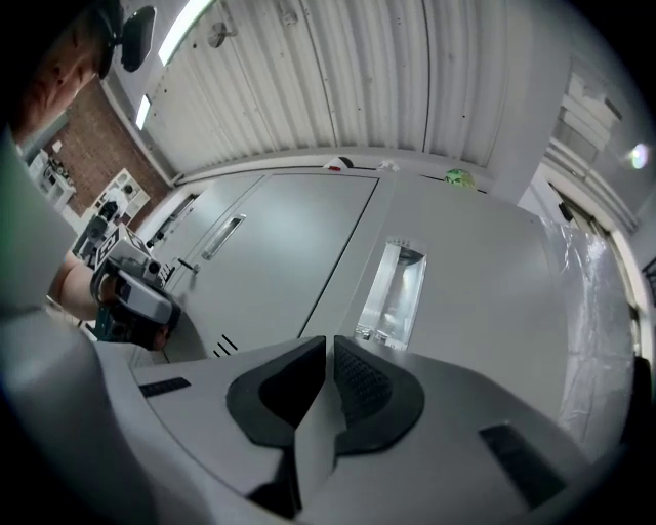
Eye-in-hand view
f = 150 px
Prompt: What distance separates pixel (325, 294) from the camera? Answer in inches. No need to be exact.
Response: 6 inches.

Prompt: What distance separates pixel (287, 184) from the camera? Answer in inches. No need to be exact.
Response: 12 inches.

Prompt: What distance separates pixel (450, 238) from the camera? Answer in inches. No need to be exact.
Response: 6 inches.

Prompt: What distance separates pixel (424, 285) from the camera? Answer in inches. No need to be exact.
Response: 5 inches.

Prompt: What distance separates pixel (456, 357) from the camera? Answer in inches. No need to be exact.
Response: 4 inches.

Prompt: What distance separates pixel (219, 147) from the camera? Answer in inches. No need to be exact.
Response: 66 inches.

